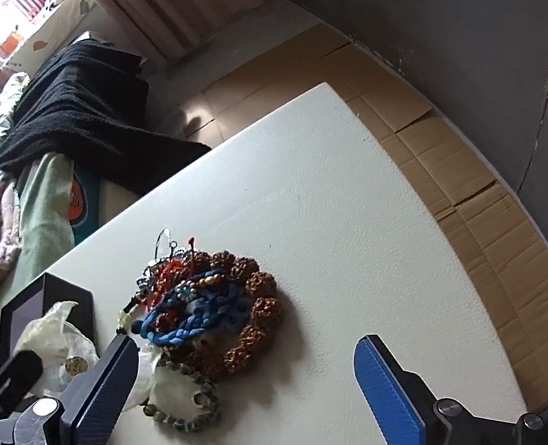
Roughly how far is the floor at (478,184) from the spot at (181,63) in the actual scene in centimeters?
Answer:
That's roughly 135.5 cm.
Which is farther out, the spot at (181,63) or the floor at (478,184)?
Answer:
The spot at (181,63), it's more distant.
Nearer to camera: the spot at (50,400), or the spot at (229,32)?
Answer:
It looks like the spot at (50,400) is nearer.
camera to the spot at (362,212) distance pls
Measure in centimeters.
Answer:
Maybe 20.4 cm.
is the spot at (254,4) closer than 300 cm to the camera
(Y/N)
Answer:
Y
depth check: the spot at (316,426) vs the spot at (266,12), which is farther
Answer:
Farther: the spot at (266,12)
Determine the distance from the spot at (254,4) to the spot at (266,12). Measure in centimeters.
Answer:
Best guess: 7.0 cm.
